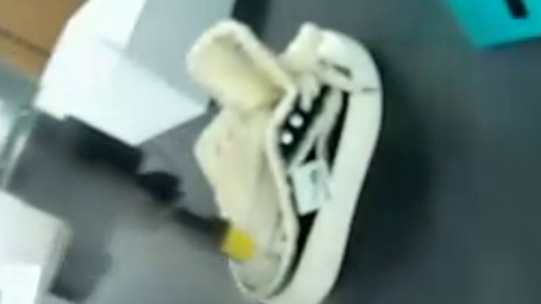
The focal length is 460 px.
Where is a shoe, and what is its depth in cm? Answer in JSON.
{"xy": [287, 145], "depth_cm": 32.6}
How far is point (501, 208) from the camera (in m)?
0.286
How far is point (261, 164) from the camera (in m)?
0.374
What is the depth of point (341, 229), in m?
0.357
